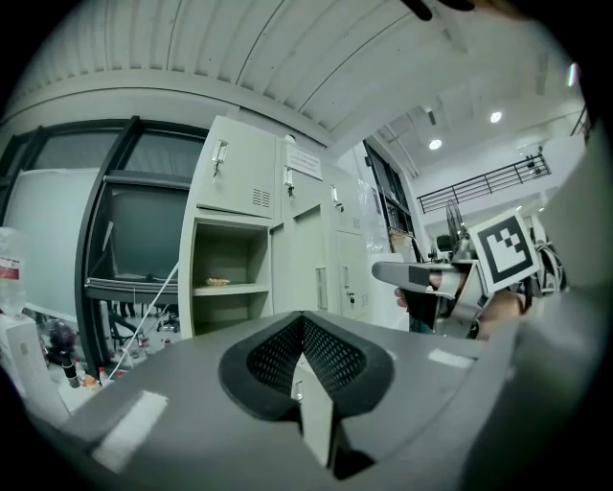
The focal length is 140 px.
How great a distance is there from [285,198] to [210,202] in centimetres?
28.5

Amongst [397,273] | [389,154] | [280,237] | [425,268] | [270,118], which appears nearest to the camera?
[425,268]

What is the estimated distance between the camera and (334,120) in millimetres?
1418

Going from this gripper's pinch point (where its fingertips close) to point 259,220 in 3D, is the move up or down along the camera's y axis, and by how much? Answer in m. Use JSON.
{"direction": "up", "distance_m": 0.138}

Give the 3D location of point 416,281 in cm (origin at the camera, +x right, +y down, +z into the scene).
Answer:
(12.5, 4.2, 13.6)

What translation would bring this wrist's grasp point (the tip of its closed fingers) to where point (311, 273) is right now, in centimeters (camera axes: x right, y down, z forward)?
(0.9, 1.6, 22.6)

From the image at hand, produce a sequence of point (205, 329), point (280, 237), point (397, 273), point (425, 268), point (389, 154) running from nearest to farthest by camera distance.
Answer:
point (425, 268) < point (397, 273) < point (280, 237) < point (205, 329) < point (389, 154)

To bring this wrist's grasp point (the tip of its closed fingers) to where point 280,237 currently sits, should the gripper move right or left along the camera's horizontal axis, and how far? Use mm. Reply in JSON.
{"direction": "left", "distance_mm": 86}

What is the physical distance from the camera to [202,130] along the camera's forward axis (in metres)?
1.032

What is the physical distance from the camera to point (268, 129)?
1161mm

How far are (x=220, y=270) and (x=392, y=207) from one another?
4.043 m

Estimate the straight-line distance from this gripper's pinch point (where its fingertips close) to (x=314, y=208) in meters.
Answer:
0.270

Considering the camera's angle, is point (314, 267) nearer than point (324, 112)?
Yes

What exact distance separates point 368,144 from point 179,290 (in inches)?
204.46

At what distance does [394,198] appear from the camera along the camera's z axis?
355.0cm

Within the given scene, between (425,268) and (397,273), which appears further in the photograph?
(397,273)

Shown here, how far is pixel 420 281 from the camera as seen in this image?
0.132m

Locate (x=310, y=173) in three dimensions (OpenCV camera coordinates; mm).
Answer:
(31, -360, 684)

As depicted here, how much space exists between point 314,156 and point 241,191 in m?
0.496

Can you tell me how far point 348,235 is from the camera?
759 millimetres

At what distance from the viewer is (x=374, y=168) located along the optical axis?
3143 mm

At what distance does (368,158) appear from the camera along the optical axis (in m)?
2.290

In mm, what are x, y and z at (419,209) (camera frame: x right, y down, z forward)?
(4614, -1408, 4864)

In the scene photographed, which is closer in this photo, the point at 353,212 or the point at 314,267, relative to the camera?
the point at 314,267

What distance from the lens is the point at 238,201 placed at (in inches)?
17.35

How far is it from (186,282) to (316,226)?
374 millimetres

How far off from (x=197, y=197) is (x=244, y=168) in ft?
0.659
